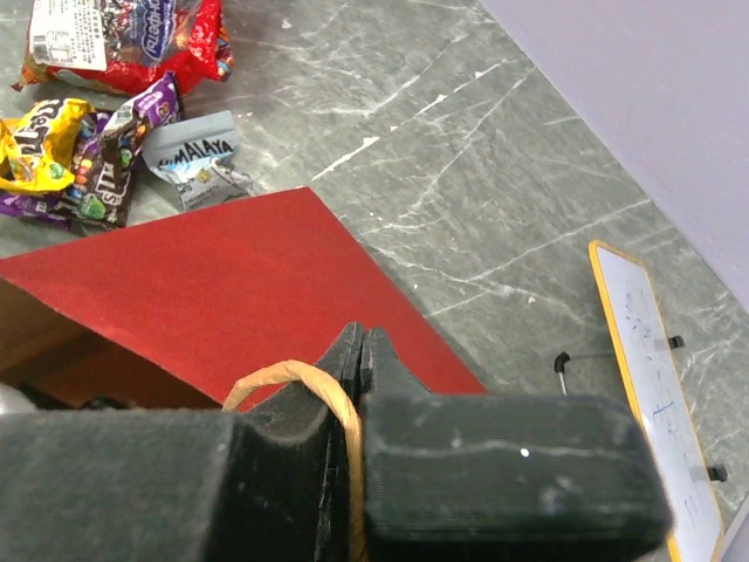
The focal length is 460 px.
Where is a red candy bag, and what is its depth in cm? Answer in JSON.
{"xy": [105, 46], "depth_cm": 42.8}
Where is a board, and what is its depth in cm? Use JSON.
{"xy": [651, 379], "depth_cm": 42.4}
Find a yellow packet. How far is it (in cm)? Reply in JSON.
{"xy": [38, 149], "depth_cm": 37.9}
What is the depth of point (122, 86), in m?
0.447
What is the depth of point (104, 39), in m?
0.427
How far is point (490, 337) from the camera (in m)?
0.505
